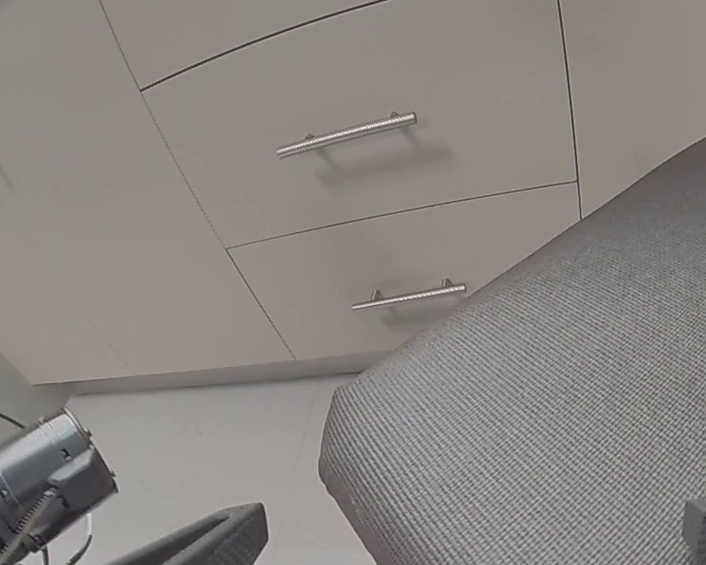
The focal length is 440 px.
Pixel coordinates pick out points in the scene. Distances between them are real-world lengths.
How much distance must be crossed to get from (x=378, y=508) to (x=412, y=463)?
0.018 meters

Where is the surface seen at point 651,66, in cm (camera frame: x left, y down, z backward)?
(-27.6, -21.4, -33.6)

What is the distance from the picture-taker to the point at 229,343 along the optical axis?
736 millimetres

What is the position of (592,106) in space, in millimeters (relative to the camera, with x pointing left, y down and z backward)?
(-230, -178, -379)

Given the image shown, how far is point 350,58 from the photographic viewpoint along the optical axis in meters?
0.411

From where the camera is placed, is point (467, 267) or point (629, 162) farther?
point (467, 267)

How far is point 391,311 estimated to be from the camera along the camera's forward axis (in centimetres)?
61.6

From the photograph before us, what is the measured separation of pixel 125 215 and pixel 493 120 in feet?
1.633

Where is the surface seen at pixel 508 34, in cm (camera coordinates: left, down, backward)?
(-13.3, -23.1, -35.9)

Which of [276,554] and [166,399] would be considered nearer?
[276,554]

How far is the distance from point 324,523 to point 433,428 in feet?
1.853

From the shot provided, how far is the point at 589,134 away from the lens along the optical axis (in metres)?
0.397

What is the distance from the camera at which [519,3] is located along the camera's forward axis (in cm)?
33.9

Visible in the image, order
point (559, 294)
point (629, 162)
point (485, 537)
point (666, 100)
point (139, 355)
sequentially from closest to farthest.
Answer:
point (485, 537), point (559, 294), point (666, 100), point (629, 162), point (139, 355)

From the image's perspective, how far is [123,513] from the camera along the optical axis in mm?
754

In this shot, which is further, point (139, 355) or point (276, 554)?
point (139, 355)

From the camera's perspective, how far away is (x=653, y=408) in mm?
106

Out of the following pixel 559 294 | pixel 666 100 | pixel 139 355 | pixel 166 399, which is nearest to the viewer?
pixel 559 294

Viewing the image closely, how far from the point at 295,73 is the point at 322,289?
28.6 cm

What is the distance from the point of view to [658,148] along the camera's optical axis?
383 mm

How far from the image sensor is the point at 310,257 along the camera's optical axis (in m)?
0.585

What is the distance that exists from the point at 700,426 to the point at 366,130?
15.52 inches

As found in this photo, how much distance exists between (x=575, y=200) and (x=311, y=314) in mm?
394
